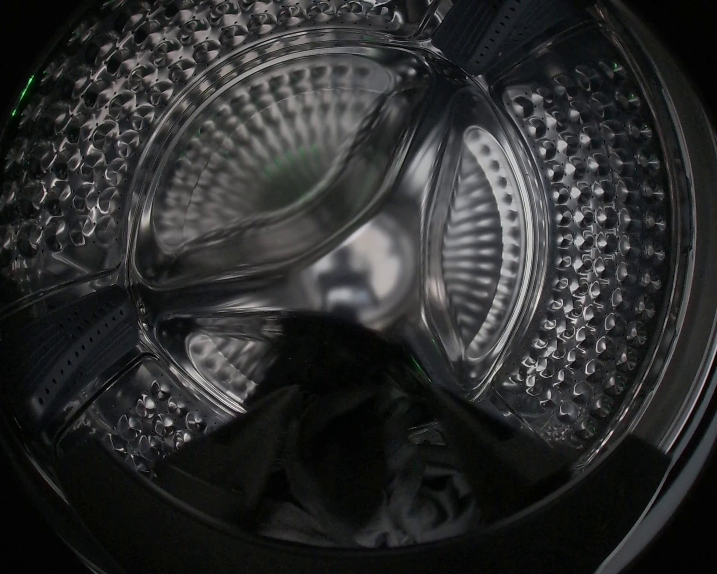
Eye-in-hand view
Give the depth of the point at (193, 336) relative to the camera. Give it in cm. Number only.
17.0
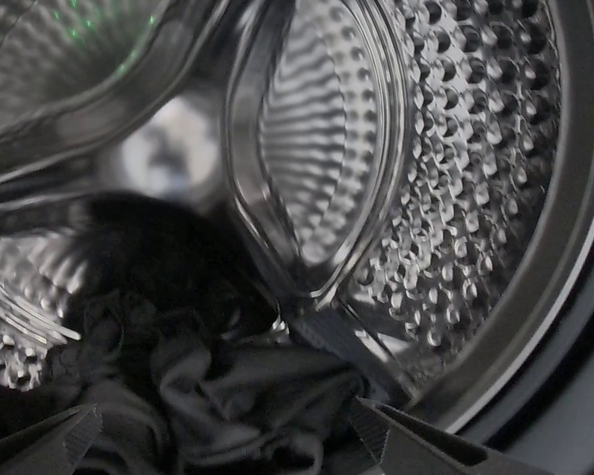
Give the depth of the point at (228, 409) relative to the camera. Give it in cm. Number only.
15.5
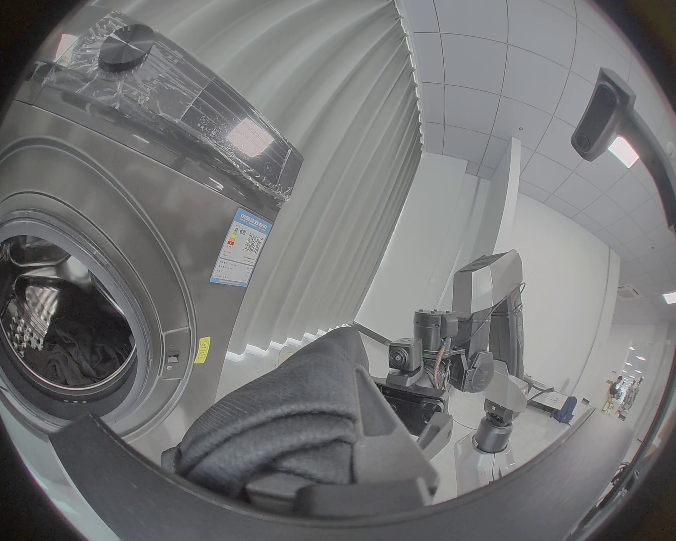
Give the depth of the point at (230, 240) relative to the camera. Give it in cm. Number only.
22.8
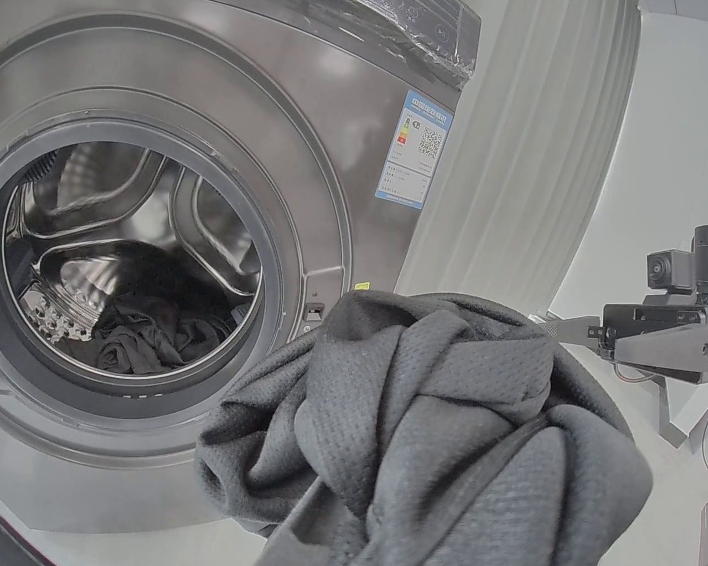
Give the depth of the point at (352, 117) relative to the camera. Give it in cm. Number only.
22.8
